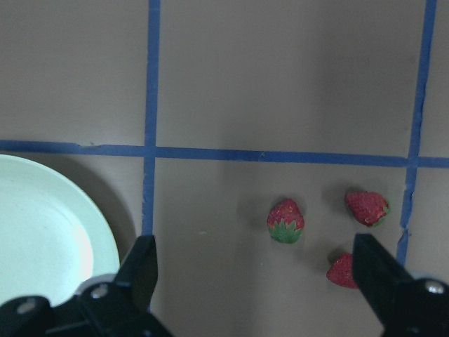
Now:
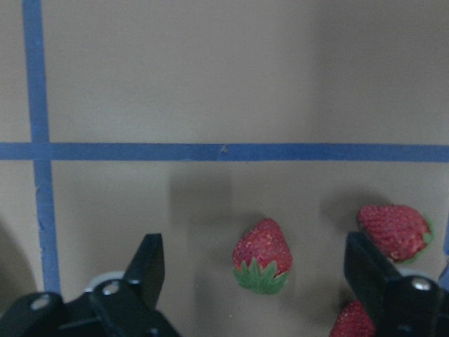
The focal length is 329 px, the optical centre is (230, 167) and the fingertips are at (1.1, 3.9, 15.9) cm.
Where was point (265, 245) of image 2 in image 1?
[288, 212]
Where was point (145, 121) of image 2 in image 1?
[214, 134]
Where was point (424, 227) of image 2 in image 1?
[384, 204]
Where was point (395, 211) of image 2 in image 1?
[367, 195]
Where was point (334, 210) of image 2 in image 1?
[330, 195]
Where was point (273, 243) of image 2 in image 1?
[293, 211]
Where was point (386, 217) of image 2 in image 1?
[362, 198]
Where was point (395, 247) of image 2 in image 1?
[367, 215]
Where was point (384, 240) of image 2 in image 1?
[360, 211]
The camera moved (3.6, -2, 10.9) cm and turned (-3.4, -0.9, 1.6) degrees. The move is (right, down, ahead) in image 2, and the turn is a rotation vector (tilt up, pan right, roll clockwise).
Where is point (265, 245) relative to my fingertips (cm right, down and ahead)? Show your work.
Same point in image 1: (288, 212)
Lens distortion: small
Corrected for the turn = (288, 212) rotated by (3.4, 0.9, -1.6) degrees = (294, 191)
Disparity in y = 191 - 245 = -54 px
Pixels from centre = 191 - 167 = 24 px
Depth = (focal length * move down - pixels from centre * move ahead) / disparity = (329 * (-2) - 24 * 10.9) / (-54) = (-658 - 261.6) / (-54) = -919.6 / (-54) = 17.0 cm
Right of the camera = (x - centre x) * depth / focal length = (265 - 230) * 17.0 / 329 = 1.8 cm
Down from the camera = (y - centre y) * depth / focal length = (245 - 167) * 17.0 / 329 = 4.0 cm
Offset = (right, down, depth) - fingertips = (1.8, 4.0, 17.0) - (1.1, 3.9, 15.9) = (0.7, 0.1, 1.1) cm
Between the fingers? maybe
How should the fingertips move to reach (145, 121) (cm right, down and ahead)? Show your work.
Same point in image 1: (214, 134)
Lens distortion: small
Corrected for the turn = (214, 134) rotated by (3.4, 0.9, -1.6) degrees = (218, 115)
Disparity in x = 218 - 145 = 73 px
Pixels from centre = 218 - 230 = -12 px
Depth = (focal length * move right - pixels from centre * move ahead) / disparity = (329 * 3.6 - (-12) * 10.9) / 73 = (1184.4 - (-130.8)) / 73 = 1315.2 / 73 = 18.0 cm
Right of the camera = (x - centre x) * depth / focal length = (145 - 230) * 18.0 / 329 = -4.7 cm
Down from the camera = (y - centre y) * depth / focal length = (121 - 167) * 18.0 / 329 = -2.5 cm
Offset = (right, down, depth) - fingertips = (-4.7, -2.5, 18.0) - (1.1, 3.9, 15.9) = (-5.8, -6.4, 2.1) cm
Between the fingers? no
